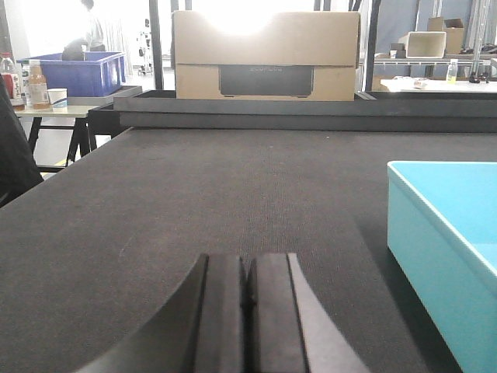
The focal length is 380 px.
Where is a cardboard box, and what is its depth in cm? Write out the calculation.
Location: (300, 57)
Edges: (174, 55), (357, 56)
Size in the image = √((357 − 174)² + (56 − 55)²) = 183 px
Real size ≈ 45.7 cm
Depth = focal length × real size ÷ size in the image = 380 × 45.7 ÷ 183 = 94.9 cm
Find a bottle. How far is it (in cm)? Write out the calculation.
Location: (36, 81)
Edges: (33, 60), (41, 108)
Size in the image = √((41 − 33)² + (108 − 60)²) = 49 px
Real size ≈ 19.1 cm
Depth = focal length × real size ÷ size in the image = 380 × 19.1 ÷ 49 = 148.1 cm
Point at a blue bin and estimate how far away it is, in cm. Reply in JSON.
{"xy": [443, 202], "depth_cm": 44.4}
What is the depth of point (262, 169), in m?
0.706
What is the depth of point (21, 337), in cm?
31.5
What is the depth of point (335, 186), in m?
0.625
